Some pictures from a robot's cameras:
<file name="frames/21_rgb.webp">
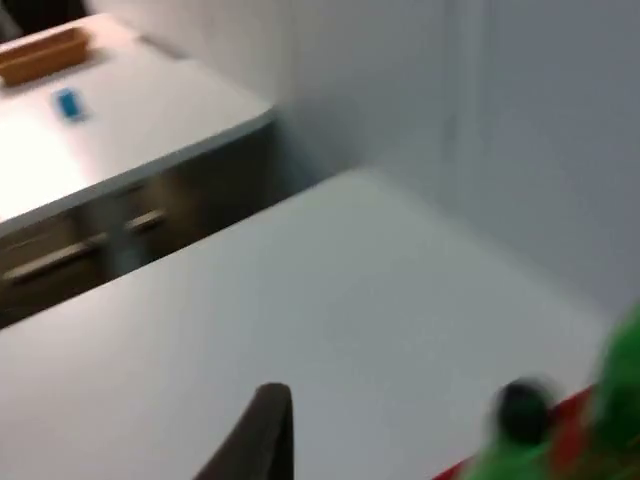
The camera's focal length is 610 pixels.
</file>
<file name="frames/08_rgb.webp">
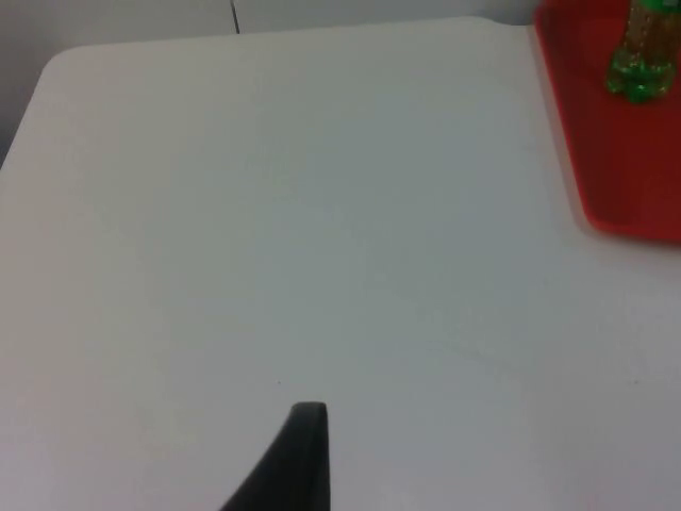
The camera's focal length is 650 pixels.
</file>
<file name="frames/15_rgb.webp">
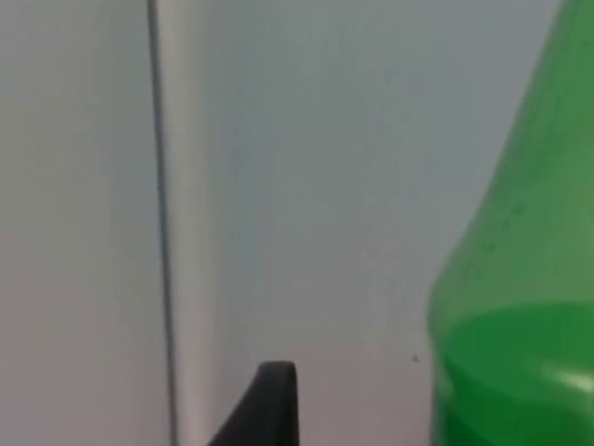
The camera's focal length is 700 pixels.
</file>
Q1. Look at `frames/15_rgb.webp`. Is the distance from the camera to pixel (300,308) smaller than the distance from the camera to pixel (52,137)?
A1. no

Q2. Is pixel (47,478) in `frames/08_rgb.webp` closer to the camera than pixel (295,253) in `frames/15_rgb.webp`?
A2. no

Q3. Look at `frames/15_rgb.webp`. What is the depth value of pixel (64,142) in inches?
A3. approximately 7.7 in

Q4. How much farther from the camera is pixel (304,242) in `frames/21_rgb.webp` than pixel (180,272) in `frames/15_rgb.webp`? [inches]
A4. 25.9 in

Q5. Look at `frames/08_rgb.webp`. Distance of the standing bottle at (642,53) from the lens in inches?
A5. approximately 23.3 in

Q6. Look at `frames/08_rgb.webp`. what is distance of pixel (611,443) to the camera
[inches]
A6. approximately 16.1 in

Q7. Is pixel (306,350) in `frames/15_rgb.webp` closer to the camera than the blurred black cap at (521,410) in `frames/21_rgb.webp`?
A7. yes

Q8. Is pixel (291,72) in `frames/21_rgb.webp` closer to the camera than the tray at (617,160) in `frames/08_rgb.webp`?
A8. no

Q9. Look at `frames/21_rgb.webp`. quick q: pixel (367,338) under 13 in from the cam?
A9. no

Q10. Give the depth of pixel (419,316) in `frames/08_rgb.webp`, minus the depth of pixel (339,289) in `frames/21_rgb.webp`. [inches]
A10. -11.9 in

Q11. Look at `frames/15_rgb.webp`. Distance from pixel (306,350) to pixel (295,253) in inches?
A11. approximately 1.5 in

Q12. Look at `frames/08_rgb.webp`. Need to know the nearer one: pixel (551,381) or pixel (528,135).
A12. pixel (551,381)

